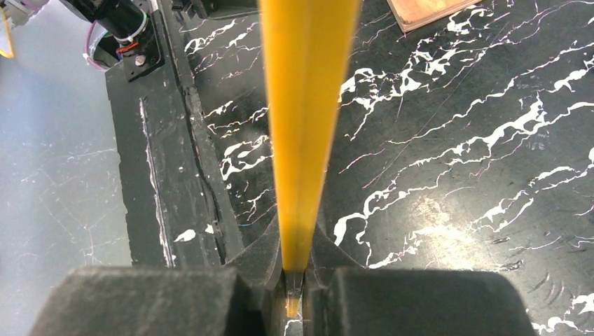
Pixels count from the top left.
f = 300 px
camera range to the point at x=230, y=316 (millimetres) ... 33
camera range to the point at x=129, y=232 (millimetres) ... 396
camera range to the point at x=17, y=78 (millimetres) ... 601
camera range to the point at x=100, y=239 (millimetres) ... 410
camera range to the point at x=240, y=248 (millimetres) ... 340
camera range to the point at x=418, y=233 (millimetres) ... 285
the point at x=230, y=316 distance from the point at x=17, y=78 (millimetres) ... 816
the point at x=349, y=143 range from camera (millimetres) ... 333
